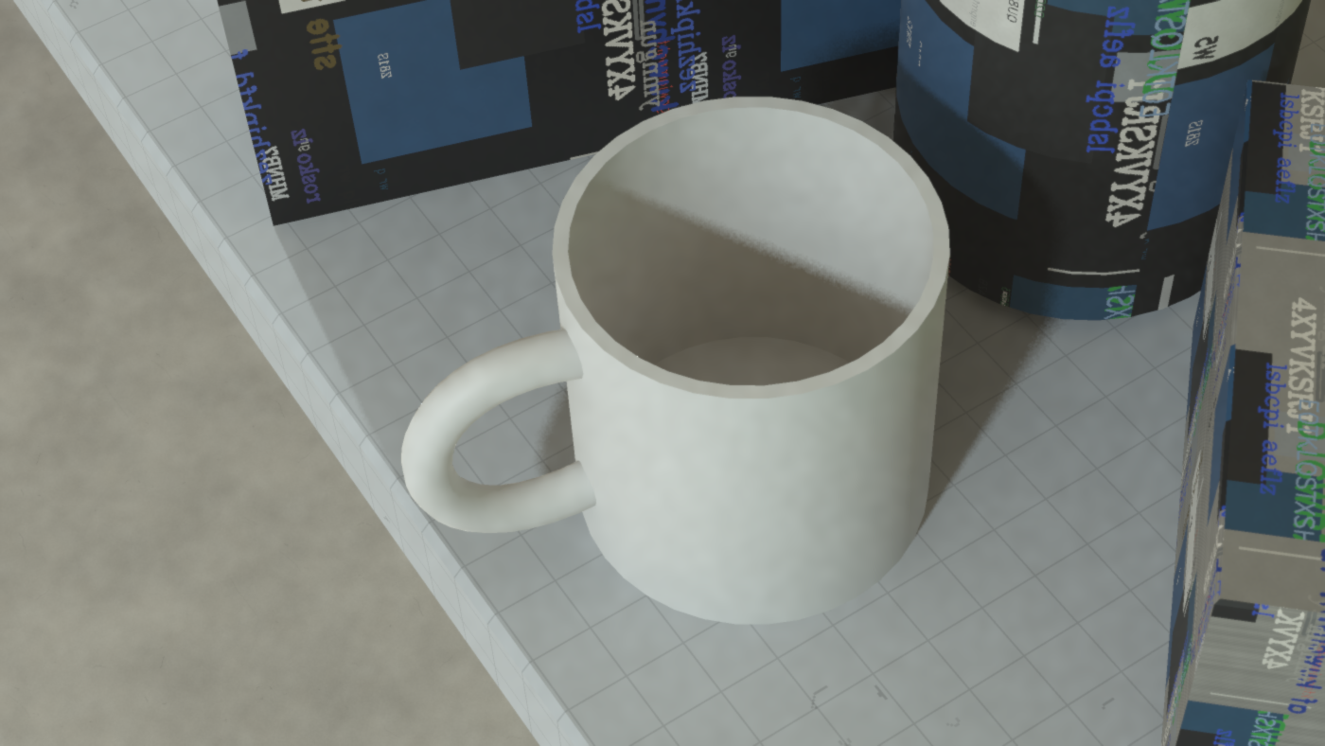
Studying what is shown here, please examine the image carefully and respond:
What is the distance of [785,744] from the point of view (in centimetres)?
48.2

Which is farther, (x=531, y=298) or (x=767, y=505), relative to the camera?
(x=531, y=298)

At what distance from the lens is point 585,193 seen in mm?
471

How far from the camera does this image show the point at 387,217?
571 mm

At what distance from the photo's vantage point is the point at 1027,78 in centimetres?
48.4

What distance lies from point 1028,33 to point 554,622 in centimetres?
15.4

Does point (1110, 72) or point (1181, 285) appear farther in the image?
point (1181, 285)

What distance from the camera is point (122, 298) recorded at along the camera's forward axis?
4.625ft

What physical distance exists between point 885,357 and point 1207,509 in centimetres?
6.5

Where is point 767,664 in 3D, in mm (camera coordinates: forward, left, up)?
(493, -21, -59)

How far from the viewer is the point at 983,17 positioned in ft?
1.573

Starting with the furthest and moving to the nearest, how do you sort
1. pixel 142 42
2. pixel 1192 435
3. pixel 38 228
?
pixel 38 228
pixel 142 42
pixel 1192 435

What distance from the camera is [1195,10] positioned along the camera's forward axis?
0.463 meters

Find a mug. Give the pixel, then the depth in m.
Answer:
(729, 297), 0.529 m

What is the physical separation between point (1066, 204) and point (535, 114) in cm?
13.0

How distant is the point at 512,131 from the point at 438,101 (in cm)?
2.2

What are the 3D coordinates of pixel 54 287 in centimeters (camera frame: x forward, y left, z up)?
(141.7, 35.6, 5.0)

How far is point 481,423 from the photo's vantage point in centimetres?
53.3
